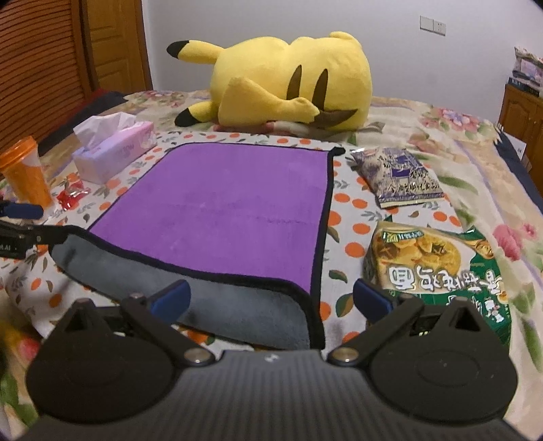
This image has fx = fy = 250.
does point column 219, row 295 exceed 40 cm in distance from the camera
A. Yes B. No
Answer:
B. No
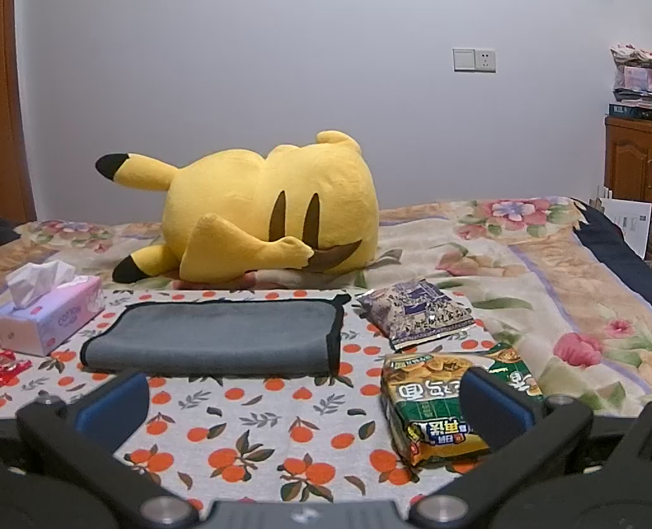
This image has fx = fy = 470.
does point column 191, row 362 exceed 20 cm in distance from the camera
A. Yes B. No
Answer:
A. Yes
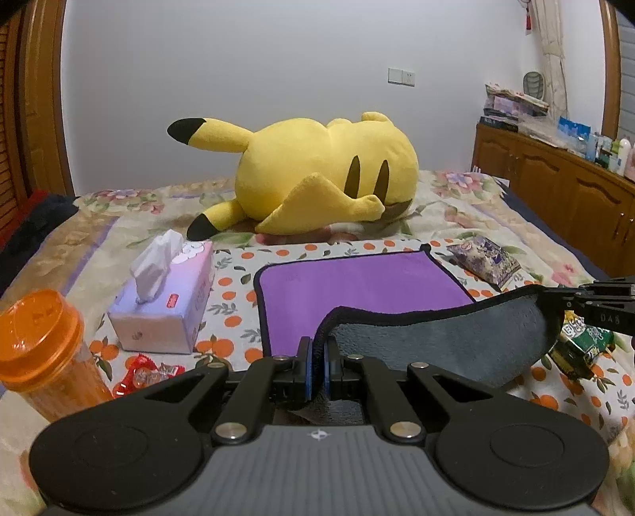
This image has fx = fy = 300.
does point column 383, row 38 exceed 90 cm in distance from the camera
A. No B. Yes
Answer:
B. Yes
